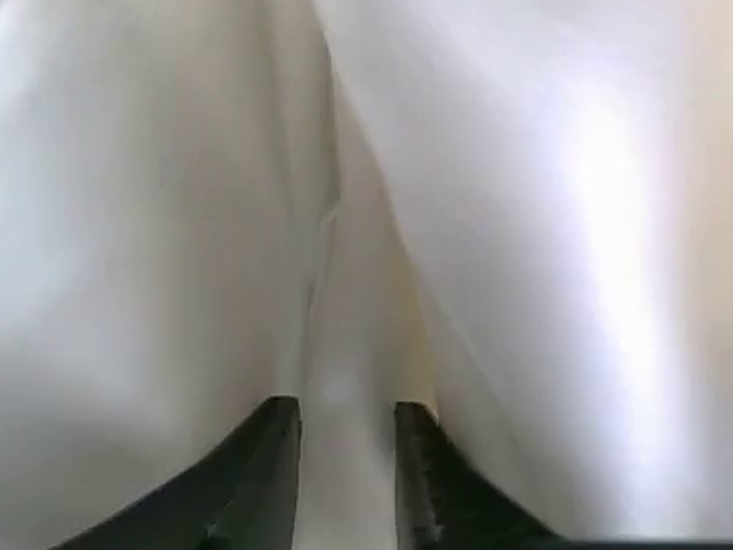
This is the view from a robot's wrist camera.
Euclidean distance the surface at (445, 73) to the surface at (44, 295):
2.6 inches
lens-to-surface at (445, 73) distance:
4.7 inches
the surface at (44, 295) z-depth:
4.6 inches
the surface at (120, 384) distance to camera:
4.9 inches
